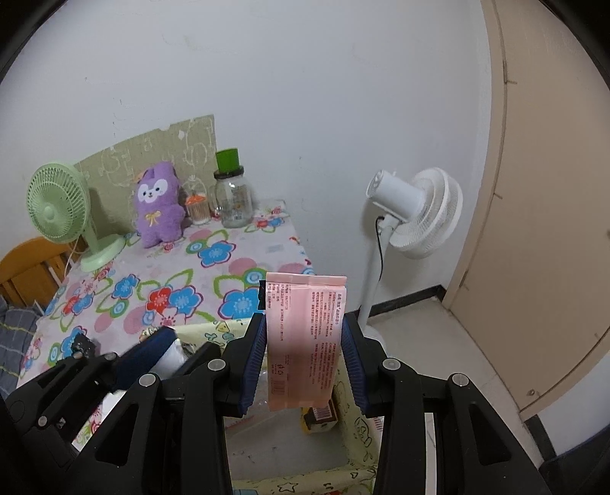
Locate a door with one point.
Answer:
(553, 229)

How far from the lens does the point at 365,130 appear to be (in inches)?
24.93

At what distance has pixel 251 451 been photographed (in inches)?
7.02

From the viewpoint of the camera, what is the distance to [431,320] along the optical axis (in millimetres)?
1188

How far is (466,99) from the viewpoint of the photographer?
58.9 cm

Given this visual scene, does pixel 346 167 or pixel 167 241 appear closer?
pixel 167 241

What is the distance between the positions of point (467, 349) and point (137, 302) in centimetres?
142.3

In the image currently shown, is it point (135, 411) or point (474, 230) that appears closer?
point (135, 411)

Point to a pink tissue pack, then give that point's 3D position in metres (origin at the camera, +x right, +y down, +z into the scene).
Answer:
[305,335], at (0.001, 0.038, 0.115)

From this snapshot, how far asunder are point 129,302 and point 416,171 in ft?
3.11

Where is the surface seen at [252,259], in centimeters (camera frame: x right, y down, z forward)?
(-10.1, -0.4, 45.8)

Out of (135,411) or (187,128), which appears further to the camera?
(187,128)

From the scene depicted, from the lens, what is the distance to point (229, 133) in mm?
554

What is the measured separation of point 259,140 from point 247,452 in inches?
26.67

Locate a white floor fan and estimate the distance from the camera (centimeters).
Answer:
(416, 213), 60.5 centimeters

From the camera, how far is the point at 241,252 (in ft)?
1.57

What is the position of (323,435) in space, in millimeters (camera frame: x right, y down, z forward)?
(20, 175, 188)

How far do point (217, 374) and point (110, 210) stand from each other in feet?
2.58

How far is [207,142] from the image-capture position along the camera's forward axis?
1.810ft

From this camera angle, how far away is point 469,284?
101.4 centimetres
